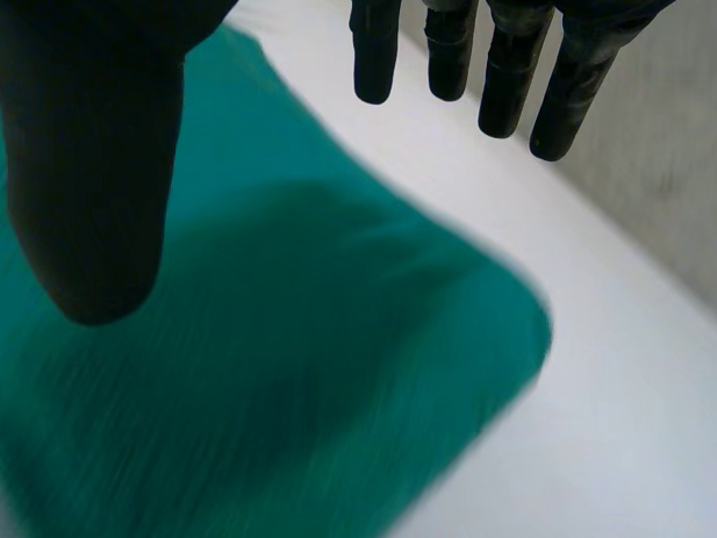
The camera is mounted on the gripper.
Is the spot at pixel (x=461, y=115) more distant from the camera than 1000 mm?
no
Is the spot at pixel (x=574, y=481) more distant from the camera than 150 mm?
yes
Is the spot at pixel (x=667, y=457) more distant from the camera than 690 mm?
no
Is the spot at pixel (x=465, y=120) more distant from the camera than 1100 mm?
no
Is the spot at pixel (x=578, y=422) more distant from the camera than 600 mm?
no
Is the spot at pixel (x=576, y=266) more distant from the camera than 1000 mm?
no
